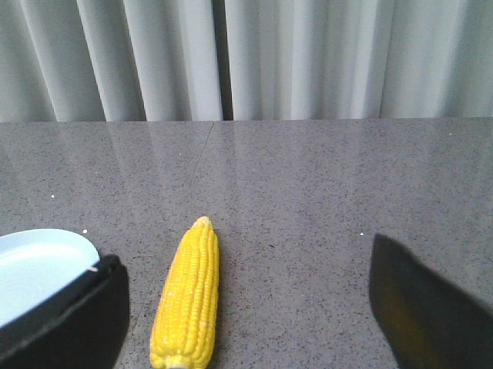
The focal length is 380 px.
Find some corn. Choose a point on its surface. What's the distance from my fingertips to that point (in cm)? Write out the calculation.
Where the fingertips would meet: pixel (253, 279), depth: about 11.7 cm
Corn: pixel (183, 328), depth: about 29.6 cm
Forward = object depth - fingertip depth = 29.6 - 11.7 = 17.9 cm
Right of the fingertips: about -5.0 cm
Down from the fingertips: about 8.7 cm
Distance = sqrt(forward^2 + right^2 + down^2) = sqrt(17.9^2 + (-5.0)^2 + 8.7^2) = 20.5 cm
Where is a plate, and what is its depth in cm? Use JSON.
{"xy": [41, 260], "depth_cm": 42.6}
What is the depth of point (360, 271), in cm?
39.8
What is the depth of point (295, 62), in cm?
69.0
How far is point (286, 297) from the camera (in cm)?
37.3
